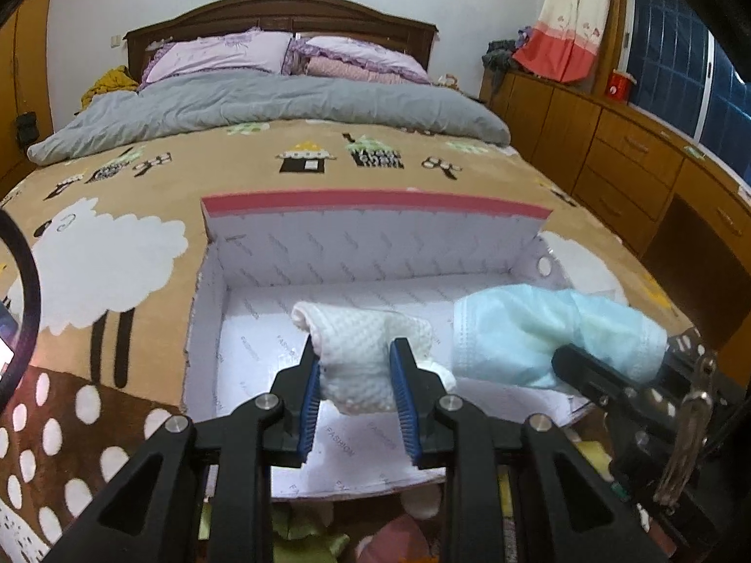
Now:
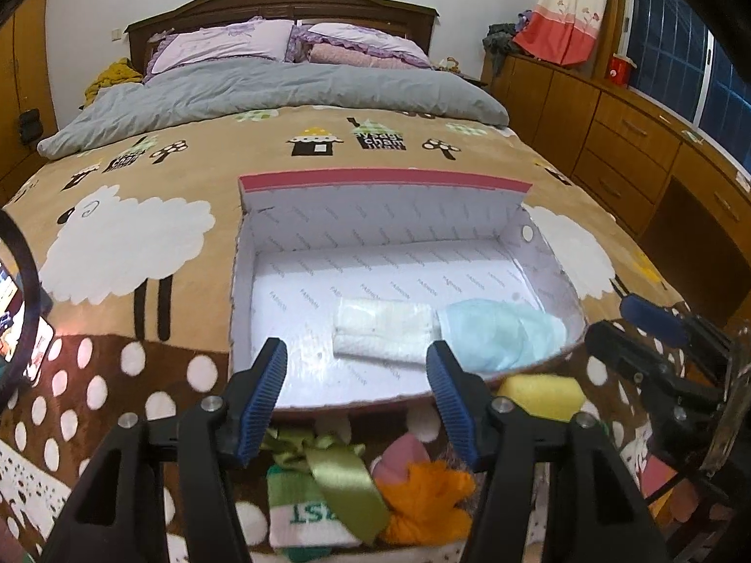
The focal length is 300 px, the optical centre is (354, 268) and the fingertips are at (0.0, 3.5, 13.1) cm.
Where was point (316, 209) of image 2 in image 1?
[297, 238]
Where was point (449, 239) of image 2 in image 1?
[454, 274]
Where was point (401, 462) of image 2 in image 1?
[393, 555]
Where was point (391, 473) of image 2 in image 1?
out of view
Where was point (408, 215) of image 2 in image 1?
[408, 246]
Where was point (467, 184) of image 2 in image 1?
[477, 209]
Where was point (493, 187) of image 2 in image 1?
[509, 213]
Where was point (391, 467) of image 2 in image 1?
[381, 558]
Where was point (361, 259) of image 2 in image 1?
[351, 298]
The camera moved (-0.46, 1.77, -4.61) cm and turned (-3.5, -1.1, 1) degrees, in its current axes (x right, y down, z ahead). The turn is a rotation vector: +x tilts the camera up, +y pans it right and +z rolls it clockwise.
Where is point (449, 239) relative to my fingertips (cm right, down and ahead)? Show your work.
In image 1: (454, 274)
Lens distortion: small
With the camera's turn undone = (454, 274) rotated by (3.5, 1.1, -1) degrees = (460, 254)
Disparity in y = 254 - 239 = 15 px
Pixels from centre = 254 - 268 = -14 px
Depth = (focal length * move down - pixels from centre * move ahead) / disparity = (300 * 1.77 - (-14) * (-4.61)) / 15 = (531 - 64.54) / 15 = 466.46 / 15 = 31.1 cm
Right of the camera ~ 10.3 cm
Down from the camera ~ -3.1 cm
Offset = (right, down, depth) - fingertips = (10.3, -3.1, 31.1) - (0.0, 3.5, 13.1) = (10.3, -6.6, 18.0) cm
Between the fingers? no
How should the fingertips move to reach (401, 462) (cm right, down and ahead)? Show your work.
In image 1: (393, 555)
Lens distortion: too large to triangulate
Depth by eye ~ 15.3 cm
Right of the camera ~ 2.9 cm
Down from the camera ~ 11.8 cm
Offset = (right, down, depth) - fingertips = (2.9, 11.8, 15.3) - (0.0, 3.5, 13.1) = (2.9, 8.3, 2.2) cm
Between the fingers? no
